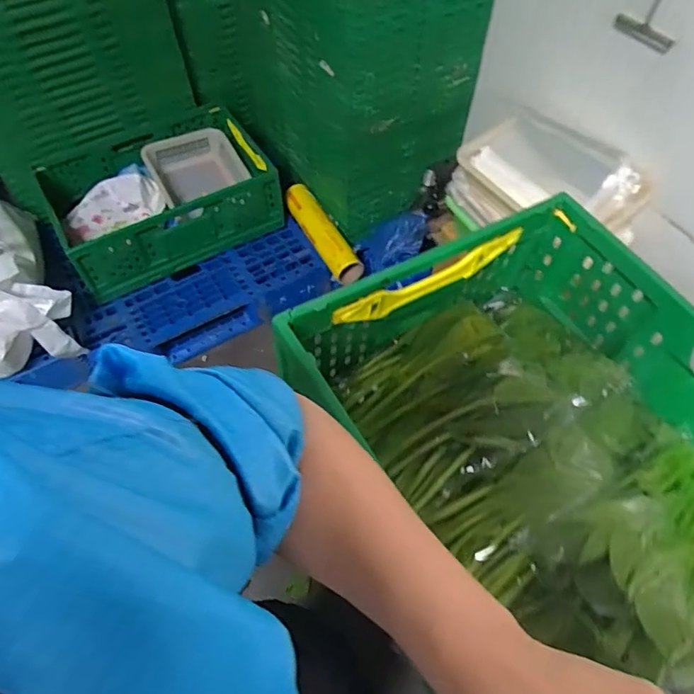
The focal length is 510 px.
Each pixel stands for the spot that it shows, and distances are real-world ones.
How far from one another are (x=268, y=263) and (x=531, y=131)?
2.629 ft

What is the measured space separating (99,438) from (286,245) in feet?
4.846

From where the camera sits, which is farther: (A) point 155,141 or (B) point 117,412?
(A) point 155,141

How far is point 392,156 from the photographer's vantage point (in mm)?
1410

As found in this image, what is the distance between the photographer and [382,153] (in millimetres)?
1386

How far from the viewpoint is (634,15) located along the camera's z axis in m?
0.941

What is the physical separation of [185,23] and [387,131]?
2.258ft

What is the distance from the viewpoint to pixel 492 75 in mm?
1299

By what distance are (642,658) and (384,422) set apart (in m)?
0.312

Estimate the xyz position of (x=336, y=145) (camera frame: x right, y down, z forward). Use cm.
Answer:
(-2.7, -53.1, 135.0)

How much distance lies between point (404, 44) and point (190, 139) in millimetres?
826

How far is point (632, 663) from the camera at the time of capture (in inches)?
16.72

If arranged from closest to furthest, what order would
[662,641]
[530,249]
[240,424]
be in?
[240,424] → [662,641] → [530,249]

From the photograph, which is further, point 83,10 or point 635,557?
point 83,10

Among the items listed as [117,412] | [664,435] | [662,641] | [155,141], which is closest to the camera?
[117,412]

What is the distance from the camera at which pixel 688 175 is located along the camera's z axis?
1003 mm

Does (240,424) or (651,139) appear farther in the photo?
(651,139)

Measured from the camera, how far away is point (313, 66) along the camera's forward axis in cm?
128.2

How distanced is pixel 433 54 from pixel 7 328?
46.44 inches

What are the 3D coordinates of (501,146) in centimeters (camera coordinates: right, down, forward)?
(34.9, -45.3, 116.1)

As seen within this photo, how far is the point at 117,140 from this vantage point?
1.641 metres

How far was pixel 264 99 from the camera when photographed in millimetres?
1687

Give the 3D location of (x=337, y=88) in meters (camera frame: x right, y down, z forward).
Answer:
(-0.022, -0.603, 1.197)
